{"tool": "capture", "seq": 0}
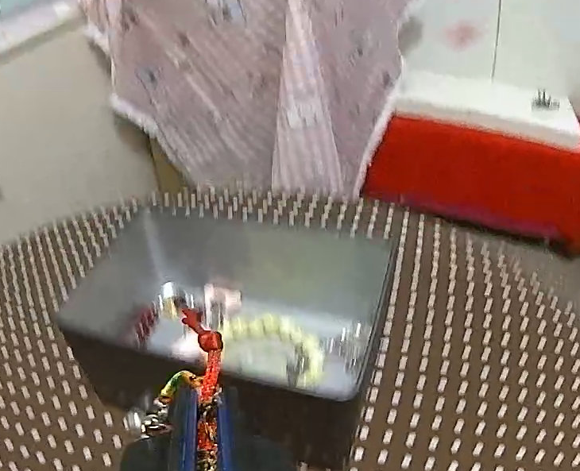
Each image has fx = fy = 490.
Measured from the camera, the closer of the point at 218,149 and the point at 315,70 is the point at 315,70.
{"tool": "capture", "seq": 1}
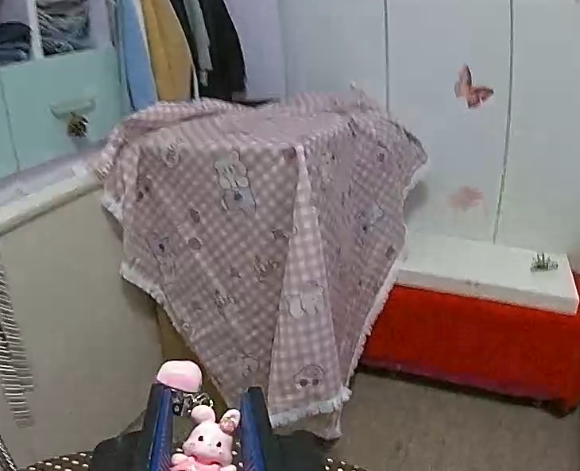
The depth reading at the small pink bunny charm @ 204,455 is 11 centimeters.
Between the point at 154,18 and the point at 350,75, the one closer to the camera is the point at 154,18.
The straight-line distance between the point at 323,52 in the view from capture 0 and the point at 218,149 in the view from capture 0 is 33 centimeters.
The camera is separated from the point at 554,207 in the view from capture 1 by 142 centimeters.
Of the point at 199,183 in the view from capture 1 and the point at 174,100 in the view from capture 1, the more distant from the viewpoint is the point at 174,100 in the view from capture 1.
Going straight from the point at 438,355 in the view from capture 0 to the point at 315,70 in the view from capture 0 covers 72 centimeters.
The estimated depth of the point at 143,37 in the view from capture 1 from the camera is 114 centimeters.
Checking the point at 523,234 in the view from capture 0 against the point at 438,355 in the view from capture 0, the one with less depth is the point at 438,355 in the view from capture 0.
